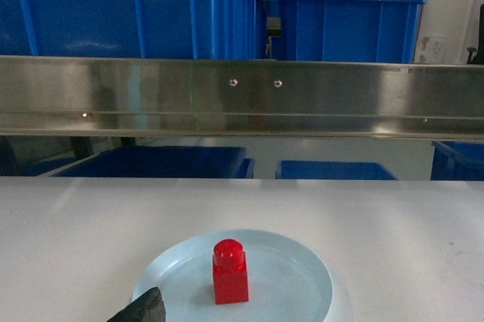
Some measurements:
(1) Would you mind estimating how wide the red block at pixel [230, 274] is? Report lengths in cm.
Solution: 2.9 cm.
(2) wondering how long the red block at pixel [230, 274] is
Report lengths in cm.
Solution: 6.0 cm.
(3) From the camera's point of view, is the large blue bin at pixel [208, 17] or the red block at pixel [230, 274] farther away?
Solution: The large blue bin.
